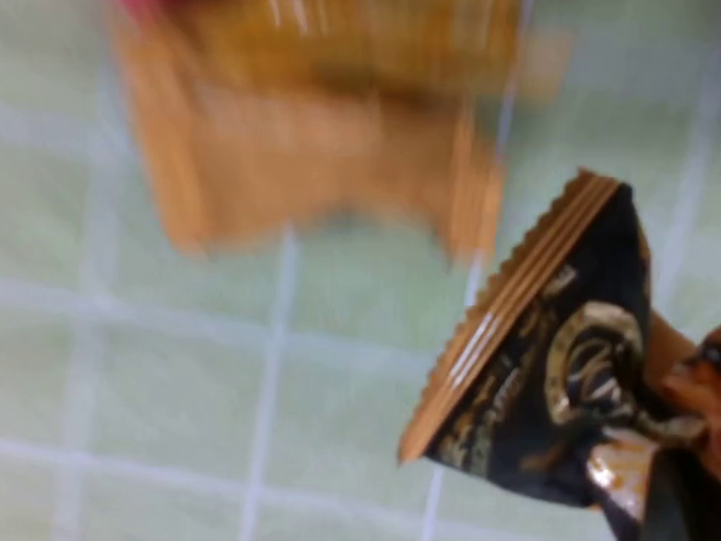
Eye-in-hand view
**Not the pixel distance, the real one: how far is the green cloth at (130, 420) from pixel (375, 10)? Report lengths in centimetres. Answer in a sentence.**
The vector from the green cloth at (130, 420) to pixel (375, 10) has a length of 14cm.

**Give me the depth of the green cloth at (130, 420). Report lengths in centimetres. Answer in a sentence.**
Relative to the camera, the green cloth at (130, 420) sits at a depth of 26cm.

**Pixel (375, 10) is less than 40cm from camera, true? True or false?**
True.

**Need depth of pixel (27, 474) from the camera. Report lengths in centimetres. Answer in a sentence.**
As far as I can tell, pixel (27, 474) is 26cm from the camera.

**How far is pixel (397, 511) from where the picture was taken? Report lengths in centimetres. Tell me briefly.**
Pixel (397, 511) appears at a camera distance of 26cm.

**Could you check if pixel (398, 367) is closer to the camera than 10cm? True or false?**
False.

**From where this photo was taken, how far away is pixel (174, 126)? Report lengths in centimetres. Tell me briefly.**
The camera is separated from pixel (174, 126) by 22cm.

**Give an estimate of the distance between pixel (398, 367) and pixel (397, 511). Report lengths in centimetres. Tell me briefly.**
The estimated distance from pixel (397, 511) to pixel (398, 367) is 4cm.

